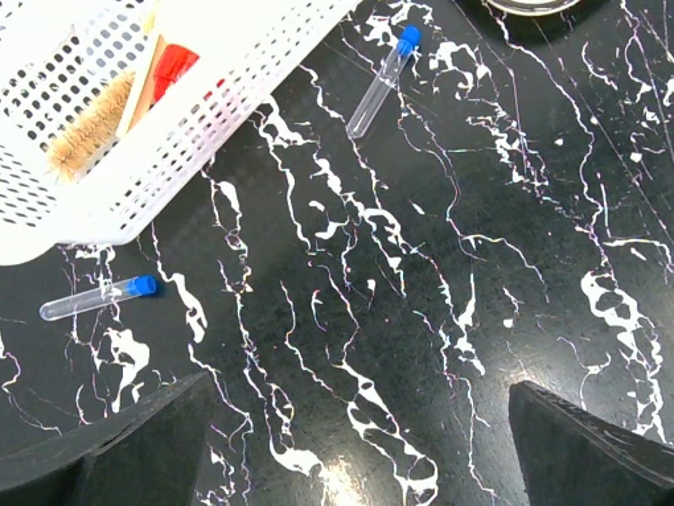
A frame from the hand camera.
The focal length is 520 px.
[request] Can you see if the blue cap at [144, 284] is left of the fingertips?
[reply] Yes.
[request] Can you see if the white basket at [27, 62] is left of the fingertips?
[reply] Yes.
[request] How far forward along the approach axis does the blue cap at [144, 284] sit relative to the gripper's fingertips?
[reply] About 162 millimetres along the axis.
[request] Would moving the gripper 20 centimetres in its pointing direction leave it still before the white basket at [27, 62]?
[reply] Yes.
